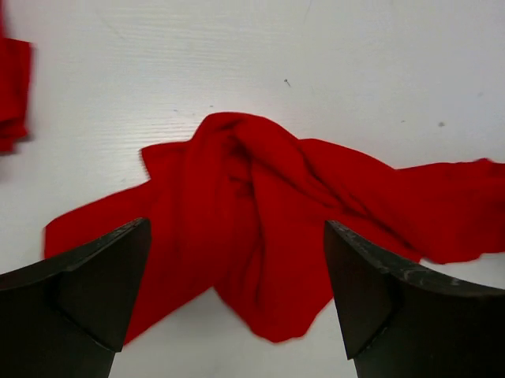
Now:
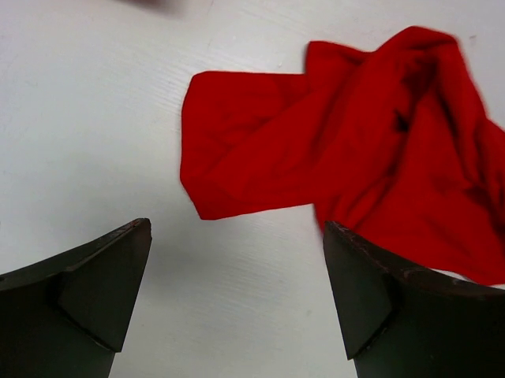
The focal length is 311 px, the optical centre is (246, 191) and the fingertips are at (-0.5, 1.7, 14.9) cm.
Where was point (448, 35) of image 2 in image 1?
[241, 113]
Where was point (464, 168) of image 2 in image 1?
[320, 202]
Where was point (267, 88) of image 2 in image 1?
[122, 206]
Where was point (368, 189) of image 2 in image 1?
[251, 254]
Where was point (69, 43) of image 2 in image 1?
out of view
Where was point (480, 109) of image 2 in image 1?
[302, 155]
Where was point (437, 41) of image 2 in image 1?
[235, 118]
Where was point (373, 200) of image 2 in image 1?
[259, 263]
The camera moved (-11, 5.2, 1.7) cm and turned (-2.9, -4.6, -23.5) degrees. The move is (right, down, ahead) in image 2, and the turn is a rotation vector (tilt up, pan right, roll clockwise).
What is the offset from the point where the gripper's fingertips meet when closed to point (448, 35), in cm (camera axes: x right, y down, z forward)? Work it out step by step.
Same point in image 1: (241, 113)
Lens distortion: small
Without the rotation = (241, 113) rotated by (2.9, 4.6, 23.5) degrees = (301, 106)
Disparity in x = 301 - 448 = -147 px
Pixels from centre = 301 - 246 = 55 px
Depth = (focal length * move right - pixels from centre * move ahead) / disparity = (311 * (-11) - 55 * 1.7) / (-147) = (-3421 - 93.5) / (-147) = -3514.5 / (-147) = 23.9 cm
Right of the camera ≈ 15.8 cm
Down from the camera ≈ -12.2 cm
From the fingertips = (right, down, depth) - fingertips = (15.8, -12.2, 23.9) - (-0.5, 1.7, 14.9) = (16.3, -13.9, 9.0) cm
Between the fingers? no
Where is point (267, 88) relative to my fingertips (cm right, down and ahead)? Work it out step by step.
Same point in image 1: (122, 206)
Lens distortion: small
Without the rotation = (122, 206) rotated by (2.9, 4.6, 23.5) degrees = (156, 146)
Disparity in x = 156 - 267 = -111 px
Pixels from centre = 156 - 246 = -90 px
Depth = (focal length * move right - pixels from centre * move ahead) / disparity = (311 * (-11) - (-90) * 1.7) / (-111) = (-3421 - (-153)) / (-111) = -3268 / (-111) = 29.4 cm
Right of the camera = (x - centre x) * depth / focal length = (267 - 246) * 29.4 / 311 = 2.0 cm
Down from the camera = (y - centre y) * depth / focal length = (88 - 191) * 29.4 / 311 = -9.7 cm
From the fingertips = (right, down, depth) - fingertips = (2.0, -9.7, 29.4) - (-0.5, 1.7, 14.9) = (2.5, -11.4, 14.5) cm
Between the fingers? no
